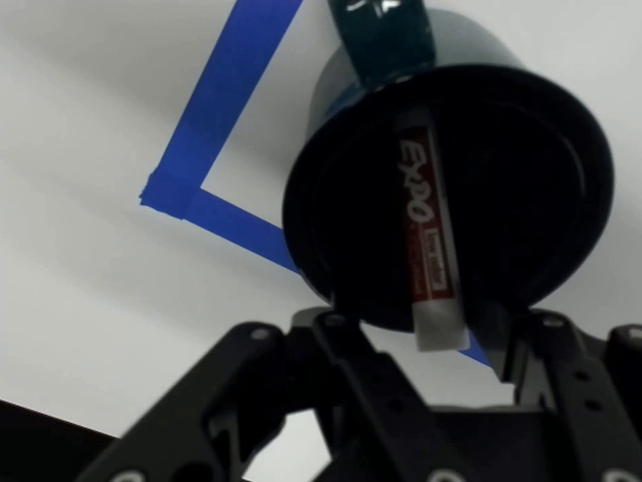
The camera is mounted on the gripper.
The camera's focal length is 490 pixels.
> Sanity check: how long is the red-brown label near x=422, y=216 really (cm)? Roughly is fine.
6 cm.
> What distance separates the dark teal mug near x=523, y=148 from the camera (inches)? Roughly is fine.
7 in.
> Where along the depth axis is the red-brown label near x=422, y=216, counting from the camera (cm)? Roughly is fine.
18 cm.
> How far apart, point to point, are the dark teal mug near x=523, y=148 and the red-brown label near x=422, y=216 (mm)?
43 mm.
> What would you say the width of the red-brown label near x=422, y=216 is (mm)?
13 mm.
